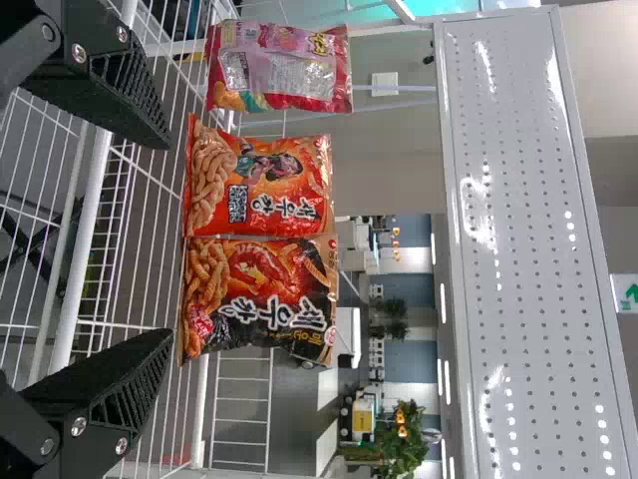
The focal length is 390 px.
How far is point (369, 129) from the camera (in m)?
1.747
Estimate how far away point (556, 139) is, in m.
0.554
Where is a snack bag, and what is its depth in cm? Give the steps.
Location: (249, 185)
Edge pixels: (187, 175), (331, 175)
Size in the image = 331 - 187 = 144 px
Physical size ~ 19.9 cm
Depth = focal length * physical size / size in the image = 390 * 19.9 / 144 = 53.9 cm
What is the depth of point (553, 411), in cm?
46.5
